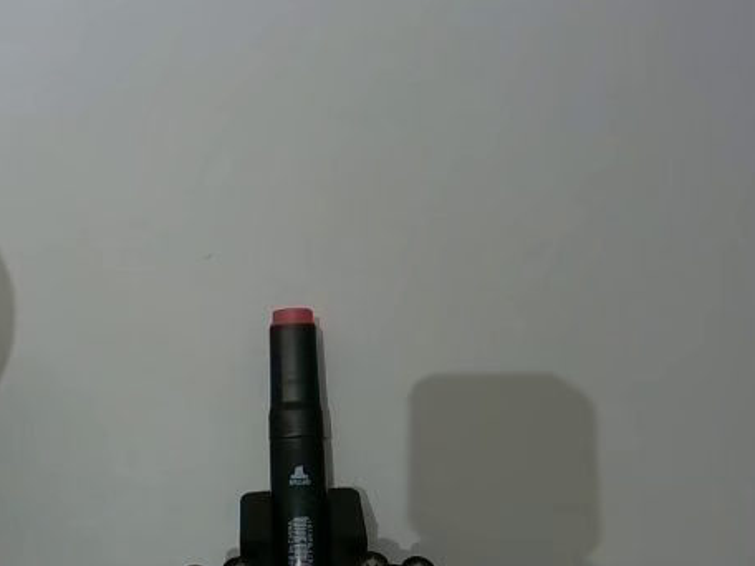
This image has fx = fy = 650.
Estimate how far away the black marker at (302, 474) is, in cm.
14.7
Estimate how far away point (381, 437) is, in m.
0.19
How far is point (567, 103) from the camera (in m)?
0.21
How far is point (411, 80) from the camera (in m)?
0.22
